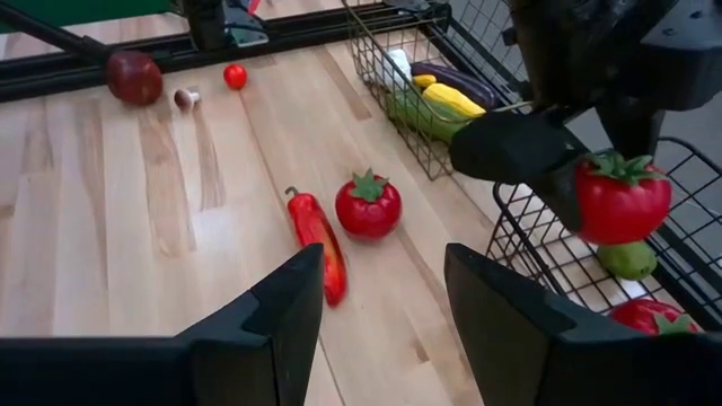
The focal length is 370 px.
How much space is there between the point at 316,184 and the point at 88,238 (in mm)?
252

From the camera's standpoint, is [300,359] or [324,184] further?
[324,184]

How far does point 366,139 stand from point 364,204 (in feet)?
0.534

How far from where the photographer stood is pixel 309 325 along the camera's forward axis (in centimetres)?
8.3

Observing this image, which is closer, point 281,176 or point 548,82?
point 548,82

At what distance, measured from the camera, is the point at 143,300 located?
0.353 meters

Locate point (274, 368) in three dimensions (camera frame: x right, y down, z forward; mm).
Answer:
(-14, 28, 61)

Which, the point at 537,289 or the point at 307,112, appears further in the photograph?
the point at 307,112

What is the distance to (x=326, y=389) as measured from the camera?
31.6 centimetres

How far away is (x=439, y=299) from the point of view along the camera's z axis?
0.371 metres

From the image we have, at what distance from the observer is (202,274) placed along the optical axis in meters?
0.372

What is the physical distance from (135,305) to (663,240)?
0.551 m

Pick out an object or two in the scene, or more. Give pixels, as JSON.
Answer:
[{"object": "long red pepper", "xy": [316, 239]}]

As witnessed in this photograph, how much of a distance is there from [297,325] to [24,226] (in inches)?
18.60

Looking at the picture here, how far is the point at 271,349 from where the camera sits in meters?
0.058

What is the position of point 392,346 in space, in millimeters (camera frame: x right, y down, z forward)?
(31, 136, 340)

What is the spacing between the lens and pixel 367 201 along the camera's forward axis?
1.187 feet

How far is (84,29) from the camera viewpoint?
2.017ft
